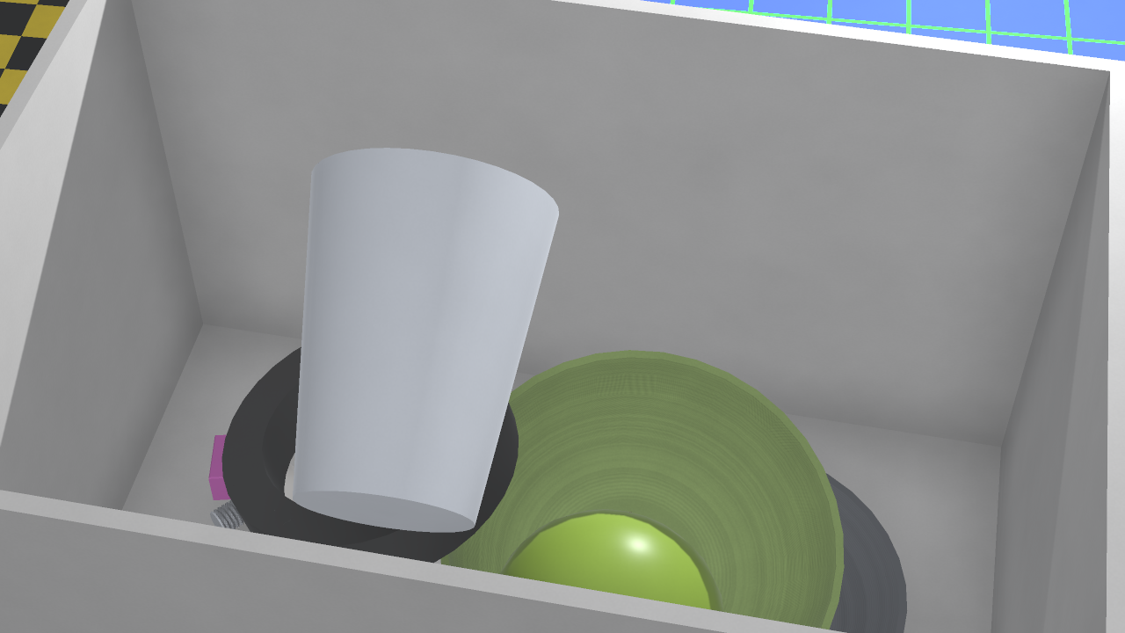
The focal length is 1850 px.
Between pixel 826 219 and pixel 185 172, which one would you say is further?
pixel 185 172

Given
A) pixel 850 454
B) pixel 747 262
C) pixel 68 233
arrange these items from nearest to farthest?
pixel 68 233 → pixel 747 262 → pixel 850 454

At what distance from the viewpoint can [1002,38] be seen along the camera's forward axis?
100.2 cm

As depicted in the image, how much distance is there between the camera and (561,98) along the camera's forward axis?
713 millimetres

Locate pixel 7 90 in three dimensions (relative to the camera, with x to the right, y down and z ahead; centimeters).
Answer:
(-59.5, -24.3, 198.5)

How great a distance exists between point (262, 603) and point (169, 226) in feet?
0.982

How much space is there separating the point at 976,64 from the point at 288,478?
1.069 ft

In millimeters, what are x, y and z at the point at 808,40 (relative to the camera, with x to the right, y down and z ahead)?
(89, -100, 668)

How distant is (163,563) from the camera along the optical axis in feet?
1.744

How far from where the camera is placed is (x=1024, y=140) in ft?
2.239

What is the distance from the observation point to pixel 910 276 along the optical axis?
747 mm

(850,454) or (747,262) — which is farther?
(850,454)

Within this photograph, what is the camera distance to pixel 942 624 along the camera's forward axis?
75.4 cm

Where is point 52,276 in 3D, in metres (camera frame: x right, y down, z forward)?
(-0.188, -0.015, 0.684)

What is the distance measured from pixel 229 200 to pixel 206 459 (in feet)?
0.374

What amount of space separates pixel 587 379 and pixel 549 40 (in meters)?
0.131

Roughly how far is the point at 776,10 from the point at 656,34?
0.353 meters

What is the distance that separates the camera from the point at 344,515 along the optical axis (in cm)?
62.8

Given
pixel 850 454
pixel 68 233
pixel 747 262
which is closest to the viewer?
pixel 68 233

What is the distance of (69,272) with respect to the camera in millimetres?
699

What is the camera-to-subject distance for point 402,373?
0.589m

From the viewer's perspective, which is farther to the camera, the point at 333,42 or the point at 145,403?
the point at 145,403

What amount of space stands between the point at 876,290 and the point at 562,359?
151 mm
